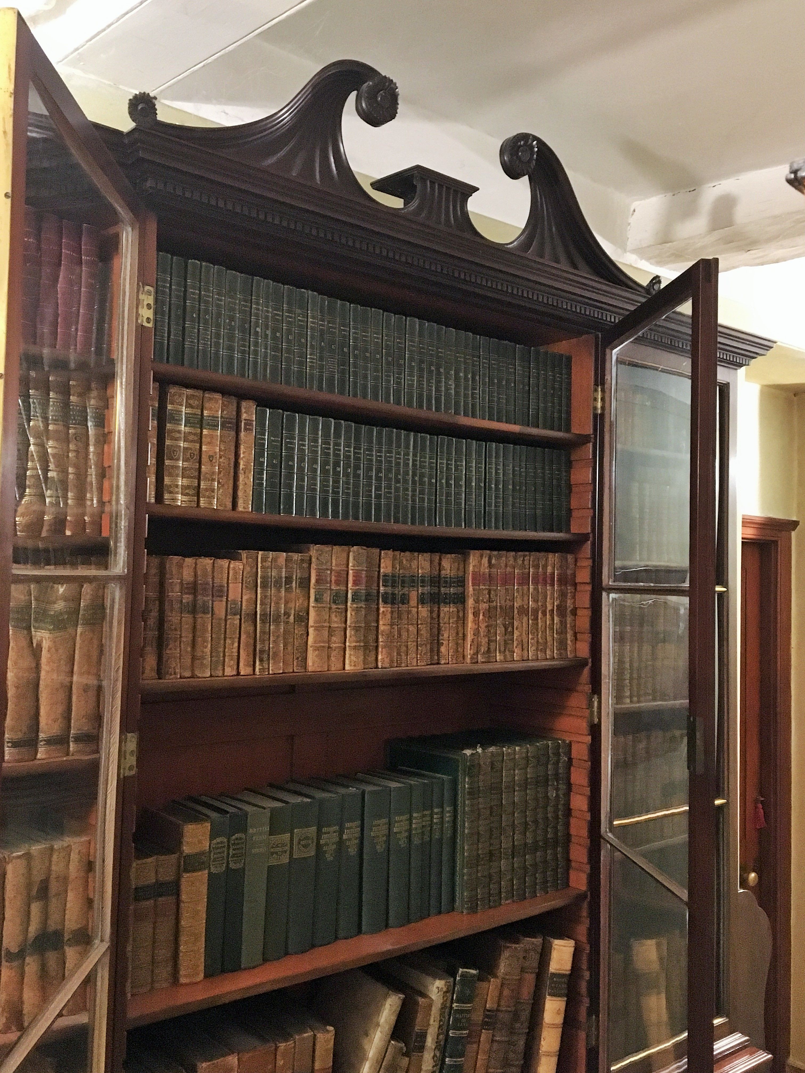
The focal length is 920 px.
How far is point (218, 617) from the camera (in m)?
1.736
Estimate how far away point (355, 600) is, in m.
1.938
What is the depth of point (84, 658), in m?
1.402
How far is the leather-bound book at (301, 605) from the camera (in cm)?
186.5
